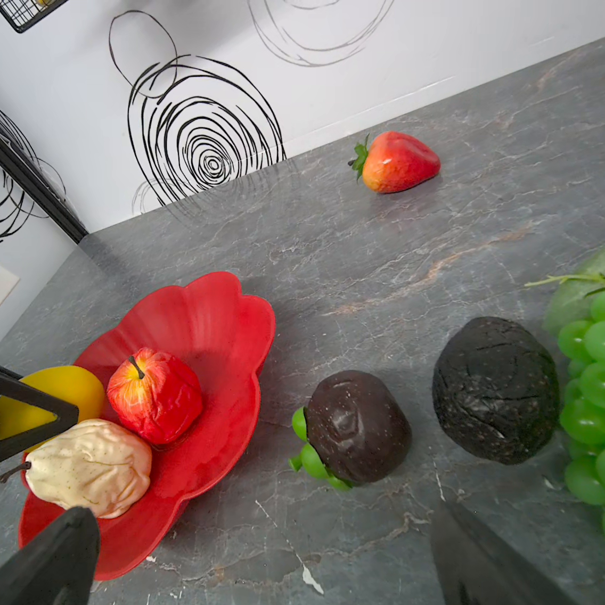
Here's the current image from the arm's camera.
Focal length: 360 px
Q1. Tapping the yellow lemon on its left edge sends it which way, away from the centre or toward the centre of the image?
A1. Toward the centre.

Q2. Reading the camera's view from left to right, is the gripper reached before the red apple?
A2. No.

